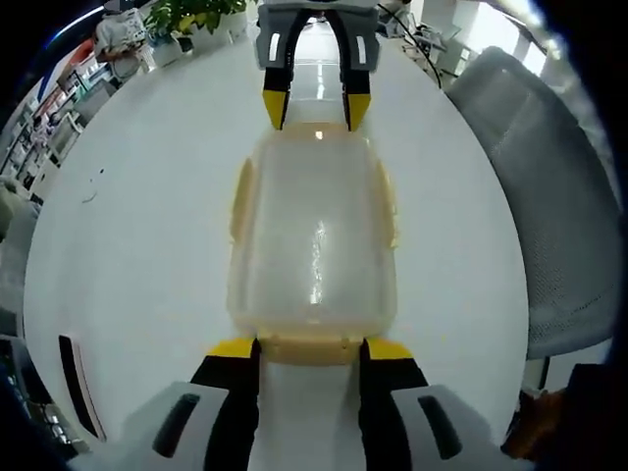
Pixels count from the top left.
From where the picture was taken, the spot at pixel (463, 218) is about 6.0 in away.
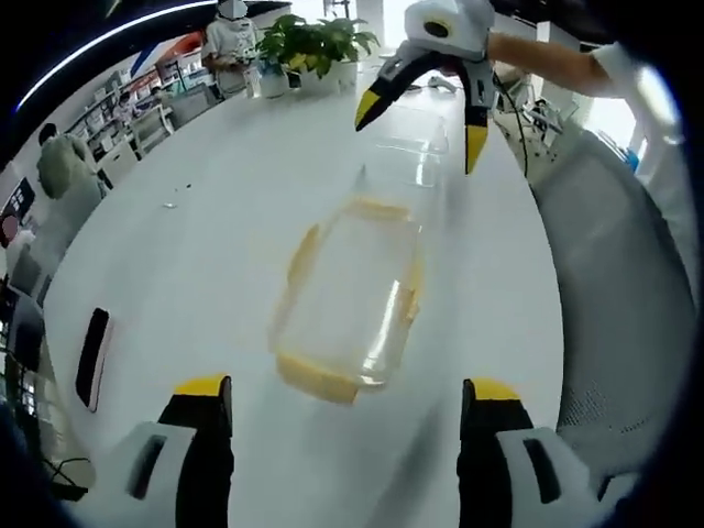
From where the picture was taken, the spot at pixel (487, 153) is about 13.7 in away.
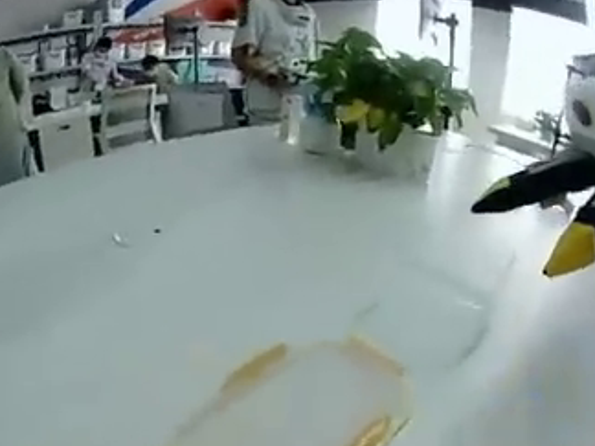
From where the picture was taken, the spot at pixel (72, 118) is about 104.9 in away.
